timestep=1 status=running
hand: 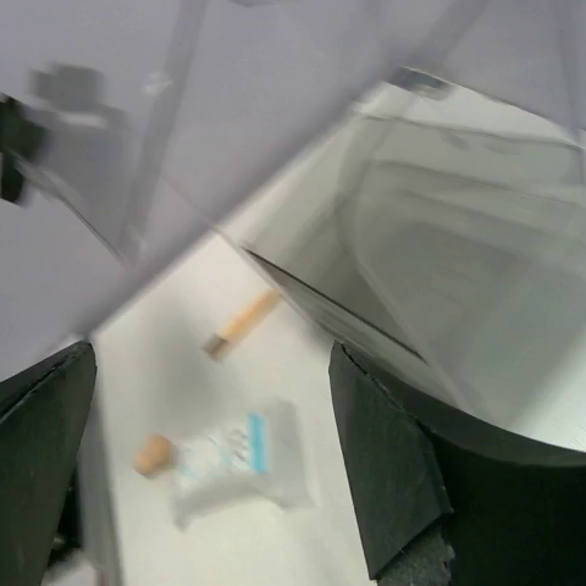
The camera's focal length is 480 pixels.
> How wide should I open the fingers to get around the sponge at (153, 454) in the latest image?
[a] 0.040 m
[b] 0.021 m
a
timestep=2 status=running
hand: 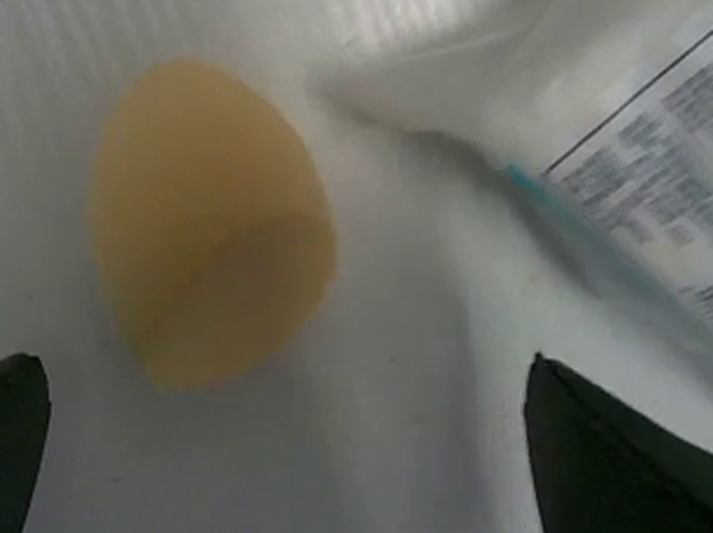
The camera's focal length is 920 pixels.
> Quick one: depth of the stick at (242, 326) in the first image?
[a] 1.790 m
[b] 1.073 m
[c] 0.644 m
c
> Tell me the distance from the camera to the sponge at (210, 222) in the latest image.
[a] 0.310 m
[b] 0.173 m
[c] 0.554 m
b
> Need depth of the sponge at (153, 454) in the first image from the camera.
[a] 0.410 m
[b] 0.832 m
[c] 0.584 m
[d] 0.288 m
c
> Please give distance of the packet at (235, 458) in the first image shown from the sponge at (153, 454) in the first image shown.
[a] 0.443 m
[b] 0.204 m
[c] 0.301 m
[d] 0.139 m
d
